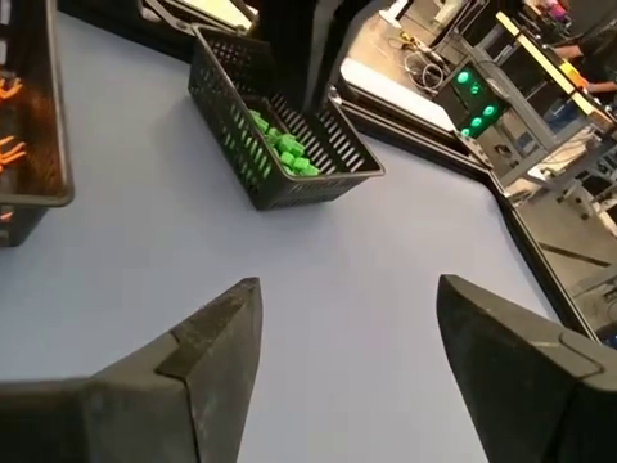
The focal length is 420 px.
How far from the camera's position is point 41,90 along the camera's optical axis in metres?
0.21

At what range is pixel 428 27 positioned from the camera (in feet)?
13.42

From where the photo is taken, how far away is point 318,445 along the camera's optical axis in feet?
0.74

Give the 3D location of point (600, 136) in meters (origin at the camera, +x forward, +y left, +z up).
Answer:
(2.945, -2.072, 0.670)

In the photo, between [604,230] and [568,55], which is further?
[604,230]

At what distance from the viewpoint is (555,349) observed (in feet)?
0.22

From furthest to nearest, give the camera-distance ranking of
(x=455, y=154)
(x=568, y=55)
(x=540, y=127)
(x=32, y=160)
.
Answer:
1. (x=568, y=55)
2. (x=540, y=127)
3. (x=455, y=154)
4. (x=32, y=160)

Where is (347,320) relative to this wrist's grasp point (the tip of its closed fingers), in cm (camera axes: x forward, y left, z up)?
(18.6, -1.8, -4.5)

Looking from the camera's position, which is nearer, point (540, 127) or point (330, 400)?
point (330, 400)

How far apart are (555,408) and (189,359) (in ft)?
0.18

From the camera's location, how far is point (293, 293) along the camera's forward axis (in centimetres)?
28.2

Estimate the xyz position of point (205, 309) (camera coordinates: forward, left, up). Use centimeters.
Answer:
(8.4, 2.1, -1.6)

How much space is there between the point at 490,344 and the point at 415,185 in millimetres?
418

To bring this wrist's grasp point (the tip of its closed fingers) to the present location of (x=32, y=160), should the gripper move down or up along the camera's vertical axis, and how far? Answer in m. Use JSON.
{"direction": "up", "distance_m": 0.053}

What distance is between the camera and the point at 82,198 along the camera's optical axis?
23.4cm

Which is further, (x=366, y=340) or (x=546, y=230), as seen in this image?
(x=546, y=230)

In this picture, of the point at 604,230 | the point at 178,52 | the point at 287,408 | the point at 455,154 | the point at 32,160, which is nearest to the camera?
the point at 32,160

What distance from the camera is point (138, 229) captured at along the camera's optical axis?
24.3 centimetres

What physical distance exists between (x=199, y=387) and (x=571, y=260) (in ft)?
12.06

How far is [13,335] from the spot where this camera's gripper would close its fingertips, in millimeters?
154

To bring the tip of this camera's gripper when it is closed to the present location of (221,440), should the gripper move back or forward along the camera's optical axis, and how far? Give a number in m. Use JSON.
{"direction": "back", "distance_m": 0.034}

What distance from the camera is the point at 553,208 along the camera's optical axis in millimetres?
3623

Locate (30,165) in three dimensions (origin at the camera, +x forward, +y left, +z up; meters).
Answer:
(0.206, 0.139, 0.033)

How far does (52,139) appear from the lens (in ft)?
0.61

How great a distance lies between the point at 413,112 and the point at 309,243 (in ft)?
1.14

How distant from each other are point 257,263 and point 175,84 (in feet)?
0.57

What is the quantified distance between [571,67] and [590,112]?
1.769 feet
